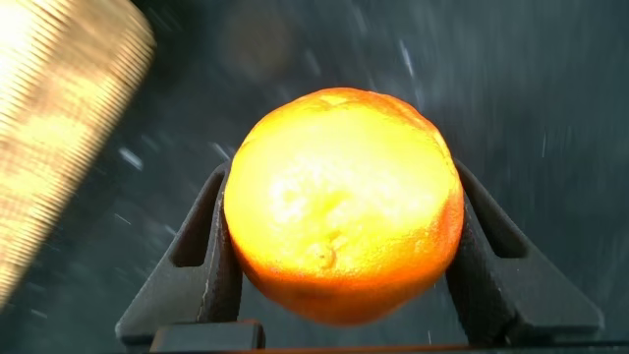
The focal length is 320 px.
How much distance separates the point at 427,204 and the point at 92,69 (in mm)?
166

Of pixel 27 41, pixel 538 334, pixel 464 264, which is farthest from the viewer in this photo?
pixel 27 41

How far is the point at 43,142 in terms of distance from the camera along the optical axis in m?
0.153

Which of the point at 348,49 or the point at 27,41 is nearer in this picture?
the point at 27,41

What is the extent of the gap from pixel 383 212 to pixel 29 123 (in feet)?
0.524

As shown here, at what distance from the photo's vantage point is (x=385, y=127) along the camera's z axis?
0.272 feet

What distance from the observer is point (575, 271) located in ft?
0.606

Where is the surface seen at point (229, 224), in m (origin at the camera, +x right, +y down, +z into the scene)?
(-0.023, 0.014, 0.091)

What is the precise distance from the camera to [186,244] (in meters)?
0.089

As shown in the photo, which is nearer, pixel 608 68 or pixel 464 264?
pixel 464 264

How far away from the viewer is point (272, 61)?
0.184 meters

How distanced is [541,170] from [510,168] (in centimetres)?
1.8

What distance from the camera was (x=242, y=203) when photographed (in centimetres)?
8.5

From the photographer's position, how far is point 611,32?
18.2cm

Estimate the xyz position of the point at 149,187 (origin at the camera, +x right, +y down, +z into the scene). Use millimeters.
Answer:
(-96, 7, 192)

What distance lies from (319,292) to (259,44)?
0.152 meters

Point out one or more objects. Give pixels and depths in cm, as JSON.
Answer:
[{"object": "orange", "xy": [342, 205], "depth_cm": 7.4}]

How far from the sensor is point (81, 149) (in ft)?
0.592
